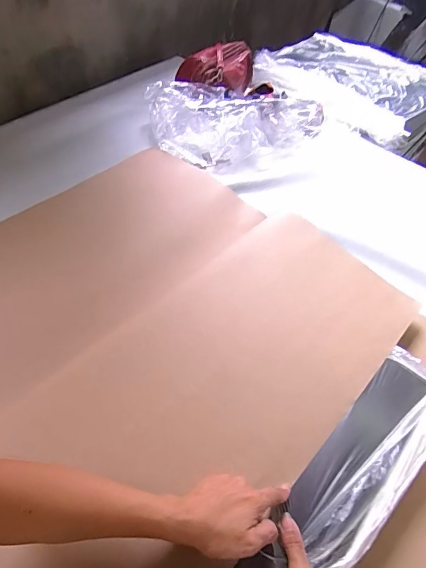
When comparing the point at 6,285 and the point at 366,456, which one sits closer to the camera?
the point at 366,456

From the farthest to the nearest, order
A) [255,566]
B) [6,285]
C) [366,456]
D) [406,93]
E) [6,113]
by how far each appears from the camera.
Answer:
[406,93] > [6,113] > [6,285] > [366,456] > [255,566]

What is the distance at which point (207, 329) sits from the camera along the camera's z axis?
528mm

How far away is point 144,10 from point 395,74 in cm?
76.5

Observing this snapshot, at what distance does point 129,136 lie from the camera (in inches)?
35.81

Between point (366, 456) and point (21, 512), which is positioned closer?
point (21, 512)

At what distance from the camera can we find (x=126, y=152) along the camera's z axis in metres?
0.89

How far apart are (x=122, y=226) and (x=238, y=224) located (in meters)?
0.22

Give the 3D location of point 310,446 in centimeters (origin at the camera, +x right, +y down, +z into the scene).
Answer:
(12.0, 20.4, 44.6)

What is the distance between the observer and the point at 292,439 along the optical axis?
0.45 m

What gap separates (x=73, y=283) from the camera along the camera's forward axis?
1.971ft

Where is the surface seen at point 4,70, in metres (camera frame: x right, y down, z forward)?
(-0.486, -0.488, 0.877)

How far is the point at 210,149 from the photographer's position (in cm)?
88.4

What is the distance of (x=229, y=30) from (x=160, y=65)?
0.36 metres

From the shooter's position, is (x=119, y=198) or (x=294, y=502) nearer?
(x=294, y=502)

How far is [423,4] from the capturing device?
58.99 inches

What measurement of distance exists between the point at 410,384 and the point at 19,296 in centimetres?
60.3

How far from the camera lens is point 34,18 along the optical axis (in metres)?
0.91

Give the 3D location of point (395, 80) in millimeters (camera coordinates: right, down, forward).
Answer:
(533, -592, 1237)

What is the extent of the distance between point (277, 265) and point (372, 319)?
0.17m

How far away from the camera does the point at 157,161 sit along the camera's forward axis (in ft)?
2.78

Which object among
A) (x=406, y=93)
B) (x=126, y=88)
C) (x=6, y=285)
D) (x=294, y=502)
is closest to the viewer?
(x=294, y=502)

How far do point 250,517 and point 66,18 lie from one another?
1.17 metres
